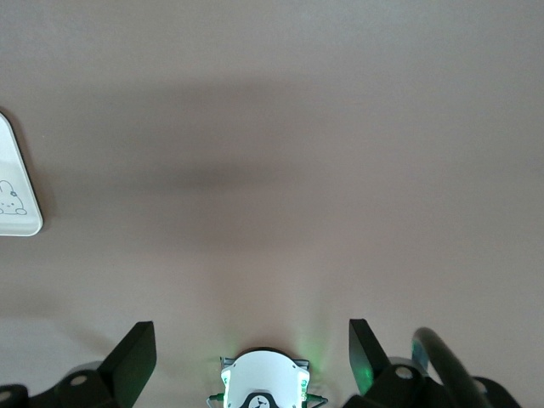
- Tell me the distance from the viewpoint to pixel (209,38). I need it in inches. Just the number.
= 16.5
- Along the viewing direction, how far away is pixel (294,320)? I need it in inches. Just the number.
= 25.2
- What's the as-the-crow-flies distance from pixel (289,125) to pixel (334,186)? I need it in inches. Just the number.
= 4.6
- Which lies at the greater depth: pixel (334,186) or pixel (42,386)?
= pixel (42,386)
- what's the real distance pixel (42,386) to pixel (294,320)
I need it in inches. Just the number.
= 25.7
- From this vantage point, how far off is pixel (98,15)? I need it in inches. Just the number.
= 16.3
